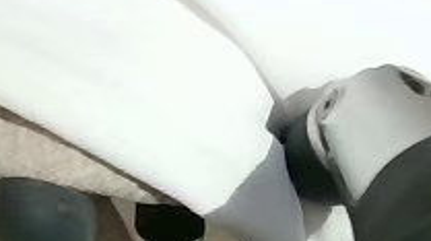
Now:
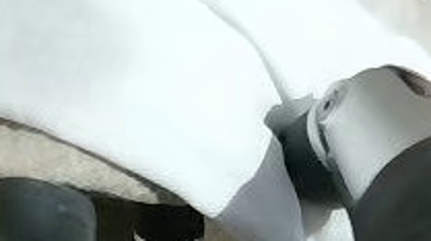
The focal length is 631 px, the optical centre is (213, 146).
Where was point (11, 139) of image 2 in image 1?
moved
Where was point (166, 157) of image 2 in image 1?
moved
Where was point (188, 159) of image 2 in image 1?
moved
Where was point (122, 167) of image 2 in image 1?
moved
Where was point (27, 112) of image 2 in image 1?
moved
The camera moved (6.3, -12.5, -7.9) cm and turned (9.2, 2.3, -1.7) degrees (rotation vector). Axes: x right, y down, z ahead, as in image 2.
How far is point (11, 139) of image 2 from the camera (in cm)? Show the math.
In image 1: it moved, so can't triangulate
Depth by eye: about 9.1 cm
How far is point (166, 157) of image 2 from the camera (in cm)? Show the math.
In image 1: it moved, so can't triangulate
Depth by eye: about 8.9 cm
